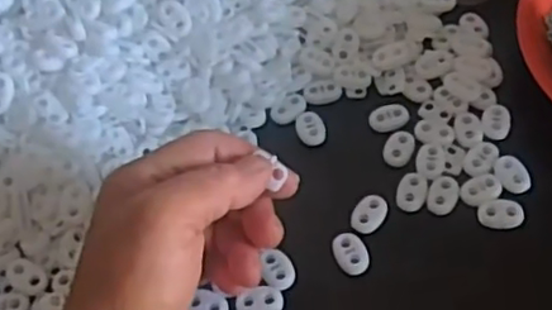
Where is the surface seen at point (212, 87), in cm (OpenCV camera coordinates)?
(-3.6, -3.8, 42.8)

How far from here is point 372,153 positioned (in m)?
0.411

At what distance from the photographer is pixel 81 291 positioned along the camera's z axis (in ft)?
0.934

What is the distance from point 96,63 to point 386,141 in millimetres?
164

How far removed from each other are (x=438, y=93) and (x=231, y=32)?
0.407 feet

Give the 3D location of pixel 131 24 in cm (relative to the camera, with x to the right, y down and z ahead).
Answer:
(-8.1, -7.3, 42.3)

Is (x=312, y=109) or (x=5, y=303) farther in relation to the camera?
(x=312, y=109)

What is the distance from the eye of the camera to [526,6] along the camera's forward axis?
42.9 centimetres

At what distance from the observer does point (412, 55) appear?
0.436m

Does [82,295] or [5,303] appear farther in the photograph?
[5,303]

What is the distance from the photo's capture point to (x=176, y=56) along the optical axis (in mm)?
430

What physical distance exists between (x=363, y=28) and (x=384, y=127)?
6.4cm

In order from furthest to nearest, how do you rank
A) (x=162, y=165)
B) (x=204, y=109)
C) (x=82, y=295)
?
1. (x=204, y=109)
2. (x=162, y=165)
3. (x=82, y=295)

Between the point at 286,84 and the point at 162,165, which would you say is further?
the point at 286,84

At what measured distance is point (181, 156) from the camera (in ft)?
1.042

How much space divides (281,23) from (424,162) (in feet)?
0.386

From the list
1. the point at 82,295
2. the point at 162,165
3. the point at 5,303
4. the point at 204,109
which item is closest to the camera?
the point at 82,295

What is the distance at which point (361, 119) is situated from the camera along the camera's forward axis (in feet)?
1.401

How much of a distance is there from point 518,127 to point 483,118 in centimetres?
6.8

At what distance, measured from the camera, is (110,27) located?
41.7 cm

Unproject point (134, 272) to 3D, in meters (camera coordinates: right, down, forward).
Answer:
(-0.050, 0.042, 0.271)

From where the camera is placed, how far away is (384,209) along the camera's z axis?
38.9 cm

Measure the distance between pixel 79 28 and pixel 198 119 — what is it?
8.2cm
